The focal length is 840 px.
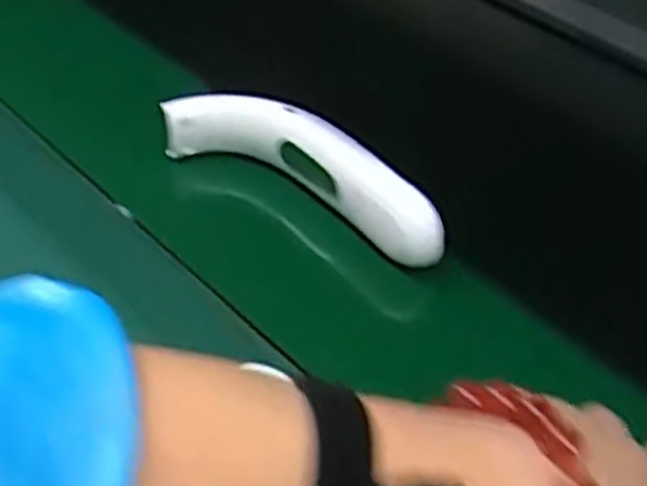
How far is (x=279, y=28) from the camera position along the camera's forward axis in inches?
80.10

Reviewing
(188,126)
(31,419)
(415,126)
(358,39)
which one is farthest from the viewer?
(358,39)

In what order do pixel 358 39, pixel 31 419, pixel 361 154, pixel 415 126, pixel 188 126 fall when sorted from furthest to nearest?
pixel 358 39, pixel 415 126, pixel 188 126, pixel 361 154, pixel 31 419

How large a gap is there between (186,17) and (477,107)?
0.829m

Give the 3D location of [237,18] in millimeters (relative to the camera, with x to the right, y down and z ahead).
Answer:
(-207, -542, 2027)

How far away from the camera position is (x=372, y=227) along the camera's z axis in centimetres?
51.0

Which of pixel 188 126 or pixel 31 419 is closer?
pixel 31 419

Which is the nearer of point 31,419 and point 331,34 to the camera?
point 31,419

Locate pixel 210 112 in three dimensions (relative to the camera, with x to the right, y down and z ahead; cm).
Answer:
(-7.4, -8.6, 55.2)

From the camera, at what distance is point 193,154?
580 mm

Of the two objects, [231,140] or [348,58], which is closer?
[231,140]

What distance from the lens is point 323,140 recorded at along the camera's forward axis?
0.527 meters

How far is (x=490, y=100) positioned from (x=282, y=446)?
54.13 inches

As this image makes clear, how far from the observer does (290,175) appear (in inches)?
21.98

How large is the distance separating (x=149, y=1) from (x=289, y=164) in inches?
62.39

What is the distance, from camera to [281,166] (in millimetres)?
558

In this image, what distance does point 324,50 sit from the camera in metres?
1.991

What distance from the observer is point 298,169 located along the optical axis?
0.553 meters

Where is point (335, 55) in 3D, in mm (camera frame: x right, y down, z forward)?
(27, -440, 1979)

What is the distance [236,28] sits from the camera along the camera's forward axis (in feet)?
6.706

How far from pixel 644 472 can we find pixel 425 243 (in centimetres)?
19.8

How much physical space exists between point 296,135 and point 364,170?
0.196 ft
